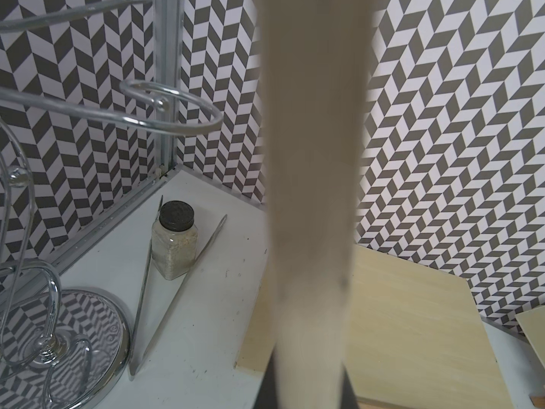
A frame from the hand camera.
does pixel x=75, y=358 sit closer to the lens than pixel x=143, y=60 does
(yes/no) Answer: yes
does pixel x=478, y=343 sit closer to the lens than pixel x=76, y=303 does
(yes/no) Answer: no
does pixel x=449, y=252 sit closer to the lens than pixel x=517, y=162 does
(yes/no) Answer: no
